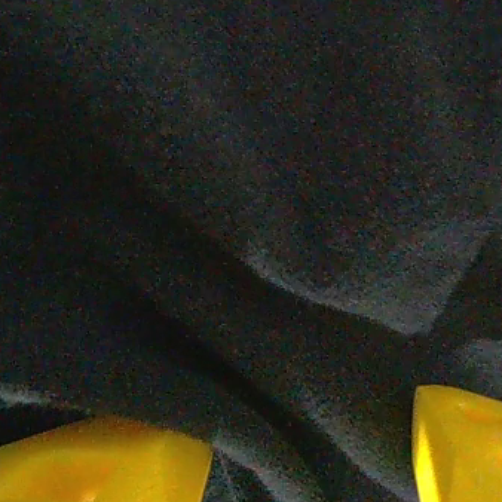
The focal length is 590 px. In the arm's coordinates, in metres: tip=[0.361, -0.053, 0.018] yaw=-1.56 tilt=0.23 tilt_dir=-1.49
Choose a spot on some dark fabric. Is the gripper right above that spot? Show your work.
Dark fabric: pixel (232, 146)
Going straight down, the gripper lands at: (302, 404)
Offset right in the picture ≈ -0.008 m
Offset up in the picture ≈ 0.041 m
Picture right, in the arm's axes = (cos(yaw), sin(yaw)) = (cos(-1.56), sin(-1.56)) = (0.011, -1.000)
Picture up, in the arm's axes = (-sin(yaw), cos(yaw)) = (1.000, 0.011)
Move = offset right * picture right + offset up * picture up = -0.008 * (0.011, -1.000) + 0.041 * (1.000, 0.011) = (0.041, 0.008) m
New position = tip + move = (0.361, -0.053) + (0.041, 0.008) = (0.402, -0.045) m
Distance to move = sqrt(0.041^2 + 0.008^2) = 0.042 m
Lined up (within 0.02 m)? 0.042 >= 0.02, so no
